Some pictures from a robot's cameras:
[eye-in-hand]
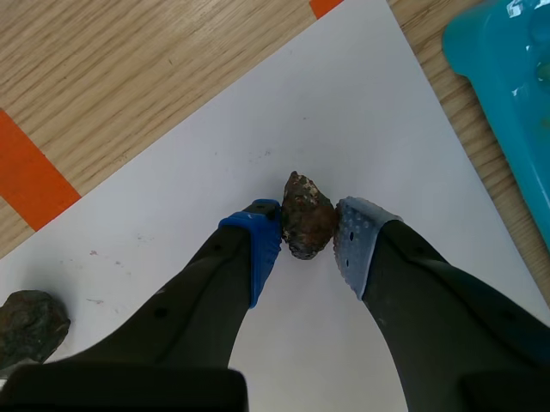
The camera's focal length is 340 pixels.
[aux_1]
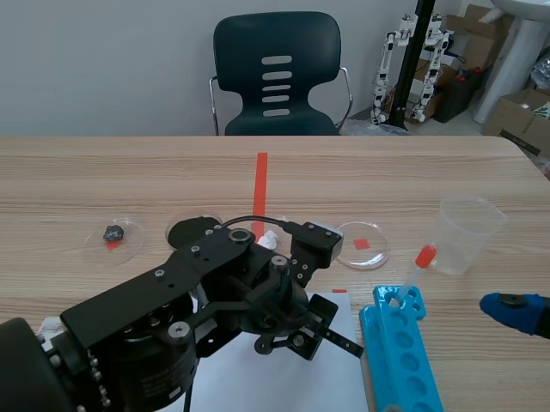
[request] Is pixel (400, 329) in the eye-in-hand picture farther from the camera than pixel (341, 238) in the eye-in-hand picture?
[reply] No
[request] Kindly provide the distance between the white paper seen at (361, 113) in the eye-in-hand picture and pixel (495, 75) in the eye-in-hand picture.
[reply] About 0.041 metres
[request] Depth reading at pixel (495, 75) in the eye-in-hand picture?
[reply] About 0.103 metres
